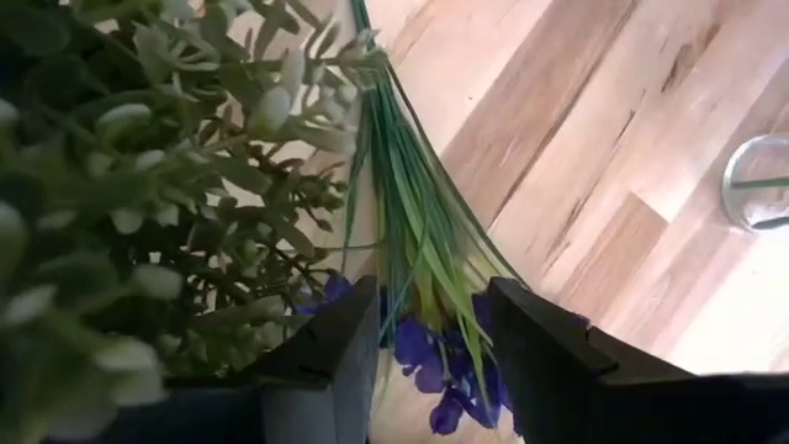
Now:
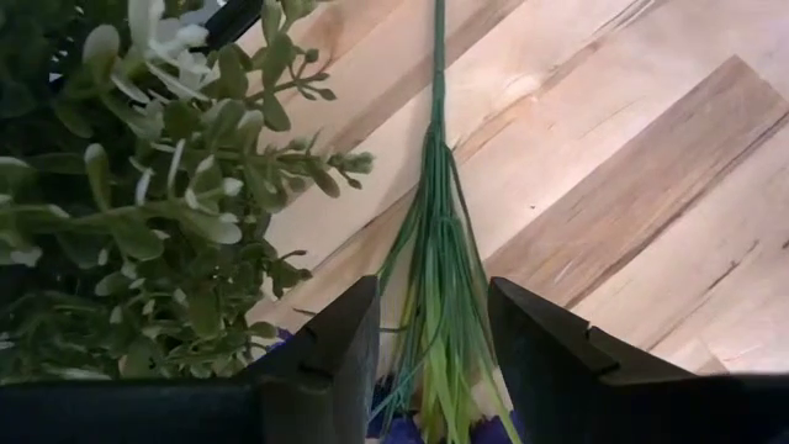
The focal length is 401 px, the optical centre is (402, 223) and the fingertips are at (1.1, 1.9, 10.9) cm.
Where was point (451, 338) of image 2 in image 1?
[436, 232]
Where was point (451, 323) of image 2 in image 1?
[433, 217]
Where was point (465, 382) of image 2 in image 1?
[458, 264]
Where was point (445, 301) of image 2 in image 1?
[419, 201]
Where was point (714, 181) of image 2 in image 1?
[608, 46]
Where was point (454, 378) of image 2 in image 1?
[449, 265]
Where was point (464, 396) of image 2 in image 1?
[459, 276]
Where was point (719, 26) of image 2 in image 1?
out of view
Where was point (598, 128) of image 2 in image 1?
[510, 13]
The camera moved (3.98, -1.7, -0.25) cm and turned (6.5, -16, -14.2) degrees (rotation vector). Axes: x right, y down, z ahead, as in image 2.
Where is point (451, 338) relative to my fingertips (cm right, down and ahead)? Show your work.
Same point in image 1: (436, 232)
Lens distortion: small
Corrected for the turn = (436, 232) rotated by (-6.5, 16, 14.2) degrees = (545, 303)
Parallax in x = 545 - 451 = 94 px
Pixels from centre = 545 - 402 = 143 px
Depth = (focal length * move right - pixels from centre * move ahead) / parallax = (401 * 3.98 - 143 * (-0.25)) / 94 = (1595.98 - (-35.75)) / 94 = 1631.73 / 94 = 17.4 cm
Right of the camera = (x - centre x) * depth / focal length = (451 - 402) * 17.4 / 401 = 2.1 cm
Down from the camera = (y - centre y) * depth / focal length = (338 - 223) * 17.4 / 401 = 5.0 cm
From the fingertips = (right, down, depth) - fingertips = (2.1, 5.0, 17.4) - (1.1, 1.9, 10.9) = (1.0, 3.1, 6.5) cm
Would the fingertips close on that exact spot? no
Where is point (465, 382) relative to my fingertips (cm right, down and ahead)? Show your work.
Same point in image 1: (458, 264)
Lens distortion: small
Corrected for the turn = (458, 264) rotated by (-6.5, 16, 14.2) degrees = (562, 344)
Parallax in x = 562 - 465 = 97 px
Pixels from centre = 562 - 402 = 160 px
Depth = (focal length * move right - pixels from centre * move ahead) / parallax = (401 * 3.98 - 160 * (-0.25)) / 97 = (1595.98 - (-40)) / 97 = 1635.98 / 97 = 16.9 cm
Right of the camera = (x - centre x) * depth / focal length = (465 - 402) * 16.9 / 401 = 2.7 cm
Down from the camera = (y - centre y) * depth / focal length = (382 - 223) * 16.9 / 401 = 6.7 cm
From the fingertips = (right, down, depth) - fingertips = (2.7, 6.7, 16.9) - (1.1, 1.9, 10.9) = (1.6, 4.8, 6.0) cm
Would the fingertips close on that exact spot? no
